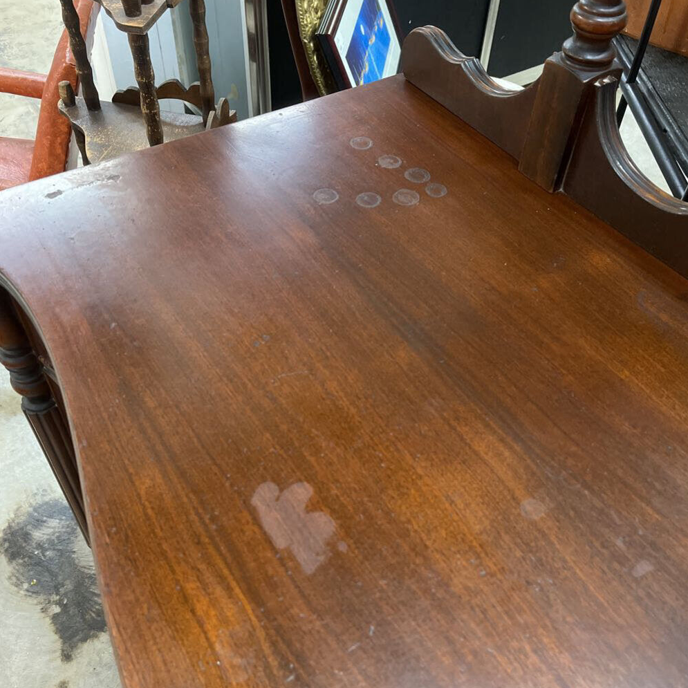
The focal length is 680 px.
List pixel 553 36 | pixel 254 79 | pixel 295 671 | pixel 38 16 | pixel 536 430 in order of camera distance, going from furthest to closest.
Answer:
pixel 38 16 > pixel 553 36 > pixel 254 79 > pixel 536 430 > pixel 295 671

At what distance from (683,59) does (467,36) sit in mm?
1170

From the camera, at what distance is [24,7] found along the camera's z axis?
330 centimetres

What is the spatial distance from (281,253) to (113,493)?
0.93 ft

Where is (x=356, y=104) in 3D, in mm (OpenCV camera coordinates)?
(16, -302, 858)

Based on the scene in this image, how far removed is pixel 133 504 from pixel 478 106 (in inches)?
23.5

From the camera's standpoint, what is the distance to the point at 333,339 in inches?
22.8

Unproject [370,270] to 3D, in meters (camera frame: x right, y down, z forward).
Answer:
(0.03, -0.07, 0.64)

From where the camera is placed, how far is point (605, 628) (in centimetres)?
41

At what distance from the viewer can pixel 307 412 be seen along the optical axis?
0.52 m

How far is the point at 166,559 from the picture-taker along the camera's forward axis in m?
0.44

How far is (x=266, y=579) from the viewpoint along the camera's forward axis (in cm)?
43

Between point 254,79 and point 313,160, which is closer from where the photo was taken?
point 313,160

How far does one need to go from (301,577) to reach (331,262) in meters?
0.32

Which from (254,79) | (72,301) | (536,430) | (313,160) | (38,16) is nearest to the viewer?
(536,430)

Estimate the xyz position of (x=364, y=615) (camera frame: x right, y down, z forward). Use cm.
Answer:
(1, 16, 41)

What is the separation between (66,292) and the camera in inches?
24.1

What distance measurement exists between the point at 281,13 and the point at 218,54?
338mm

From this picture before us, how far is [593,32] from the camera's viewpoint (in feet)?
2.08

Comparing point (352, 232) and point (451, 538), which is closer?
point (451, 538)

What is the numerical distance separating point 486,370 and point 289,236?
0.80 ft

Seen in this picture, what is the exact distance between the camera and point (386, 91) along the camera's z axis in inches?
34.8

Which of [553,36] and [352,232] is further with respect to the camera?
[553,36]
